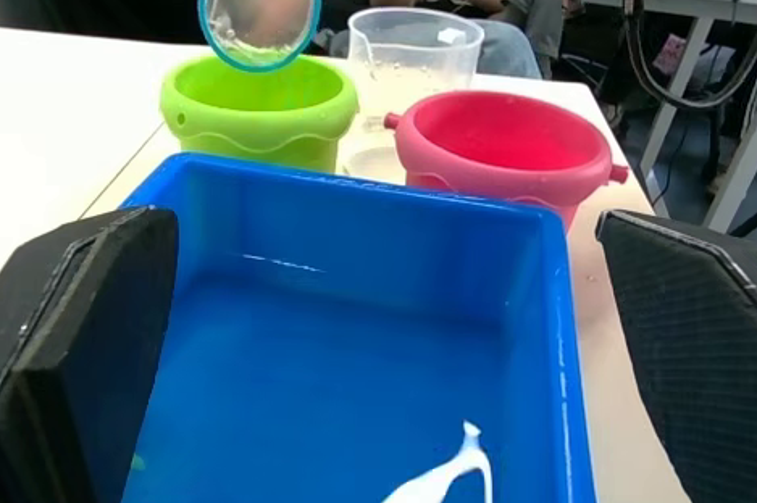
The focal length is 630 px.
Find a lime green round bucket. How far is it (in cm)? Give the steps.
Location: (284, 116)
Edges: (162, 90), (351, 120)
Size in the image = sqrt((351 - 162)**2 + (120 - 90)**2) = 191 px
Real size ~ 10.4 cm
Depth = focal length * real size / size in the image = 630 * 10.4 / 191 = 34.3 cm
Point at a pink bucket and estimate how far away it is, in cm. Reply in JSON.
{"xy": [475, 142], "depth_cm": 38.8}
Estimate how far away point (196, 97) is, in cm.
37.3
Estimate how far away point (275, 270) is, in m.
0.333
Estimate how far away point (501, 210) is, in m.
0.288
